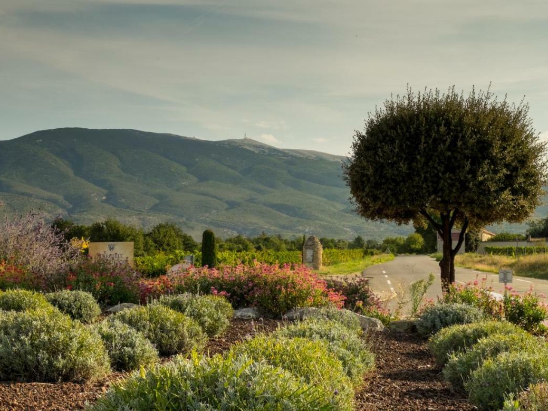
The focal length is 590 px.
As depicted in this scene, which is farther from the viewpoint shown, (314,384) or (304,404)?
(314,384)

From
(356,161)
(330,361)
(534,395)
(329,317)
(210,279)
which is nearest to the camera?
(534,395)

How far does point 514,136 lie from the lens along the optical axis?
45.4 ft

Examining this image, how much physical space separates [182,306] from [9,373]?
11.1 ft

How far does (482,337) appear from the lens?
7049mm

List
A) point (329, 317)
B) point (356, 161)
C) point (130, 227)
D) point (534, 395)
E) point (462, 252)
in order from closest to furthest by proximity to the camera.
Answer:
point (534, 395), point (329, 317), point (356, 161), point (130, 227), point (462, 252)

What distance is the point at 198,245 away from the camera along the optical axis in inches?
1604

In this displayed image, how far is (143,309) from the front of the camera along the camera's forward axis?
7.59 meters

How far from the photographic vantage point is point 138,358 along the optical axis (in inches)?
245

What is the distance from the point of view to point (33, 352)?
5.48 meters

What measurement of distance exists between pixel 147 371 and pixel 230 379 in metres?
0.56

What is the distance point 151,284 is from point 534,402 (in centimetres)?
957

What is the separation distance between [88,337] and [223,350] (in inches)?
88.5

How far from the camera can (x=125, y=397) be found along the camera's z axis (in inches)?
127

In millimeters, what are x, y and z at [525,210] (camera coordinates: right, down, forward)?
(5988, 126, 14194)

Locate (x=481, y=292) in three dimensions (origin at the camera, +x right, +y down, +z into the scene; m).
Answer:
(3.68, 1.54, 10.57)

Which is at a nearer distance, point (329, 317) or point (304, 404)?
point (304, 404)

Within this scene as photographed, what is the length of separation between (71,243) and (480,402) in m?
15.5

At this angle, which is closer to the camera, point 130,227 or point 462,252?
point 130,227

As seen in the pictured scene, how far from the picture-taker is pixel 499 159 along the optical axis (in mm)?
13559

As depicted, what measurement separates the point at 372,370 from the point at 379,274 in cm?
2490

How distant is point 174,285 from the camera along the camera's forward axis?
1216 centimetres

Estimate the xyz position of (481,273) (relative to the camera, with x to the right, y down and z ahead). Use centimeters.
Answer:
(1105, 360, 3170)
